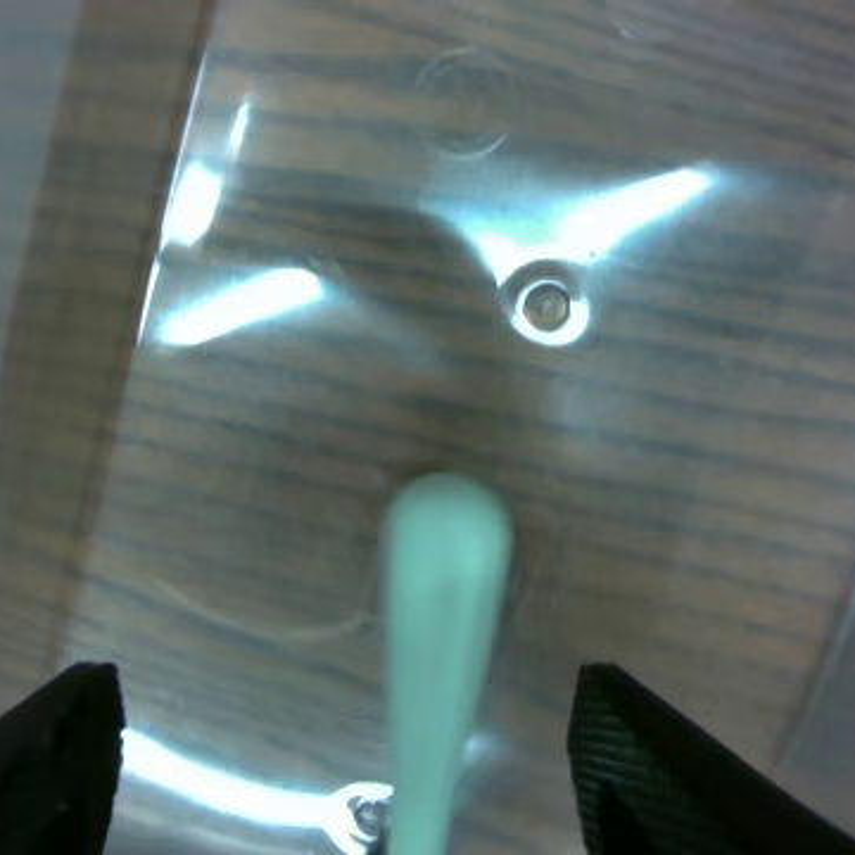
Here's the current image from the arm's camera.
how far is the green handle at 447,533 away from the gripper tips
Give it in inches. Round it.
3 inches

